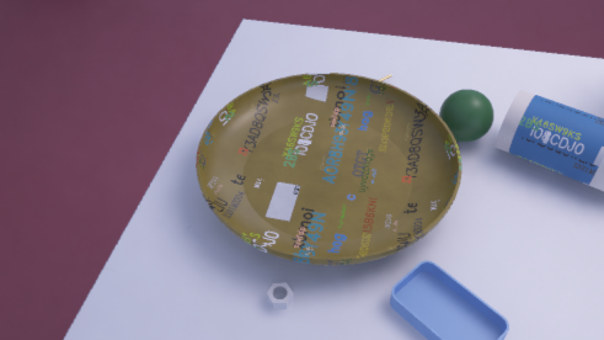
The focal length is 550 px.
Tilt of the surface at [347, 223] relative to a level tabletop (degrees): 0°
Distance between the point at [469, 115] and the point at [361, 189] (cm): 13.6 cm
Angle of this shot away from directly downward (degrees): 44°
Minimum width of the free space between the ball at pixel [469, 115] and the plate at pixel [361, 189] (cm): 0.5 cm
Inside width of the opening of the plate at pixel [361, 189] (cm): 25.4 cm
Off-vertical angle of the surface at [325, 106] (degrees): 68°
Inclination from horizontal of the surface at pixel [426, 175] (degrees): 22°
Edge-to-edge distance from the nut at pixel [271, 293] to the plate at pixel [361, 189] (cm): 1.9 cm
